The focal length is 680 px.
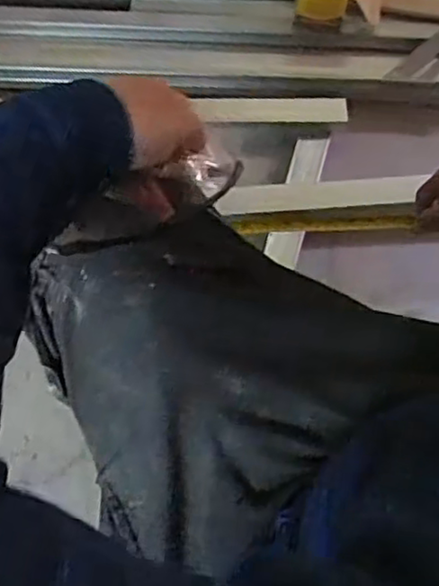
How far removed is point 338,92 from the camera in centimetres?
103.1

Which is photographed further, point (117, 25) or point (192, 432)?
point (117, 25)

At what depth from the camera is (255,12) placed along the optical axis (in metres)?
1.081

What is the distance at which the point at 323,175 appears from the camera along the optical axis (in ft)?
3.370

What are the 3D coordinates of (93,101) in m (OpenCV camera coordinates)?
(-0.070, -0.107, 0.368)

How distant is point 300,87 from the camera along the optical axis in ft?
3.394

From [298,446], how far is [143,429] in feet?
0.358

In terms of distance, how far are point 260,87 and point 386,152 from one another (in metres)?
0.219

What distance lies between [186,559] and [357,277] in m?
0.611

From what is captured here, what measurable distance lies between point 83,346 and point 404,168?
713 mm

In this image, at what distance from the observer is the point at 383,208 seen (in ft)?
3.154

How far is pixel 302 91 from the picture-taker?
3.399 ft

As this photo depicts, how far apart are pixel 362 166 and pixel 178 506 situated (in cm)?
70.5

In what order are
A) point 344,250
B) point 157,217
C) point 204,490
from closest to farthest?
point 157,217
point 204,490
point 344,250

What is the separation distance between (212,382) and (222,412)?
22mm

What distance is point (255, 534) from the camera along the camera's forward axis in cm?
47.8

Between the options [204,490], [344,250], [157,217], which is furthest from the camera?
[344,250]

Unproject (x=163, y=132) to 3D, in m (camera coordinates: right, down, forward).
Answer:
(-0.033, -0.095, 0.397)

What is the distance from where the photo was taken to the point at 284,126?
3.330ft

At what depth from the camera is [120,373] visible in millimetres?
496

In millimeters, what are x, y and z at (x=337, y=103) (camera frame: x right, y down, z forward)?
(181, -289, 1021)

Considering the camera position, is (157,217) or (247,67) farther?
(247,67)
